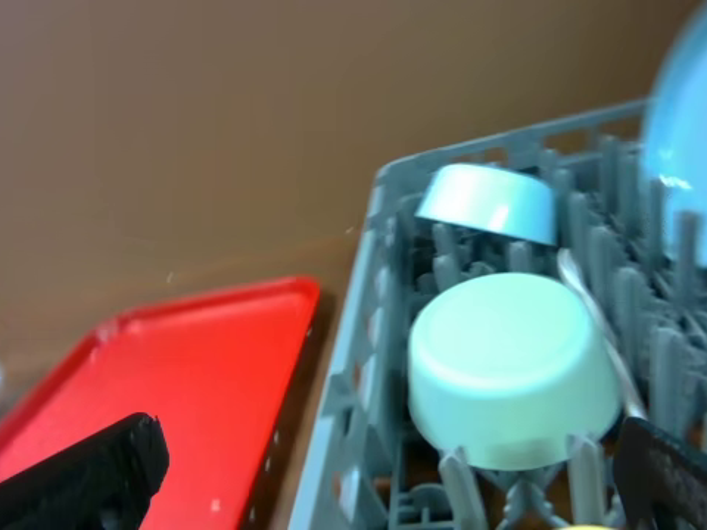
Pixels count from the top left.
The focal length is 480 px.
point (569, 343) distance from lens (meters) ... 0.218
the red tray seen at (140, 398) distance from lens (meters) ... 0.461
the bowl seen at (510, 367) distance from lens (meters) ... 0.219
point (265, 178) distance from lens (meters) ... 0.624
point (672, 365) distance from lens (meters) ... 0.211
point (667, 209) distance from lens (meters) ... 0.354
